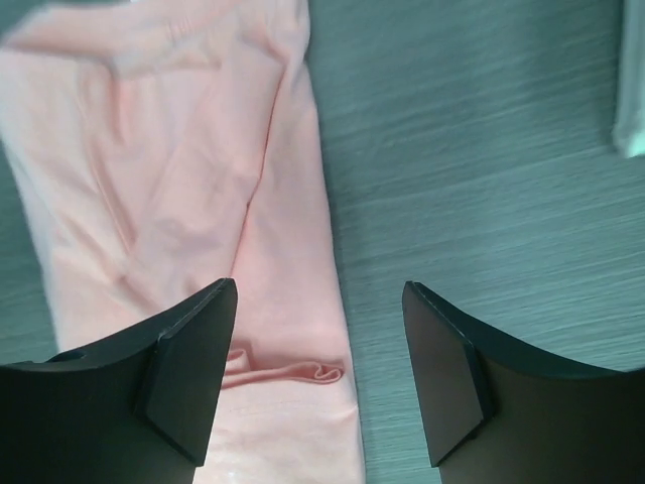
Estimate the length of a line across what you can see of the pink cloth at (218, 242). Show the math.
True span: about 19.3 cm
Endpoints: (41, 264), (330, 229)
Span in the image = sqrt((330 - 41)^2 + (264 - 229)^2) = 291 px
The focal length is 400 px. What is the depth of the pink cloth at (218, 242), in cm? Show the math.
Depth = focal length * true span / span in the image = 400 * 19.3 / 291 = 26.5 cm
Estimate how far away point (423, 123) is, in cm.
22.6
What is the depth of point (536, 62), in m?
0.213
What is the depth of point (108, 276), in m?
0.256
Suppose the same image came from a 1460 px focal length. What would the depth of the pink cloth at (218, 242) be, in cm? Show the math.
Depth = focal length * true span / span in the image = 1460 * 19.3 / 291 = 96.8 cm
